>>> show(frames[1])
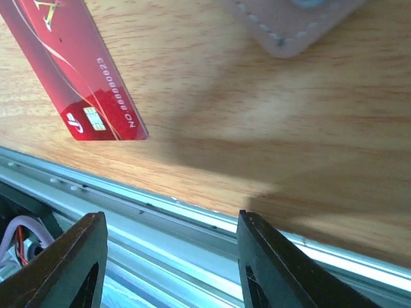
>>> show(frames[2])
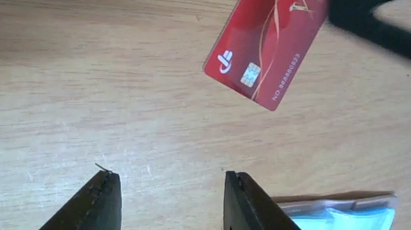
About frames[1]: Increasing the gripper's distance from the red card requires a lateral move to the right.
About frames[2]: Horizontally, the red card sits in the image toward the right.
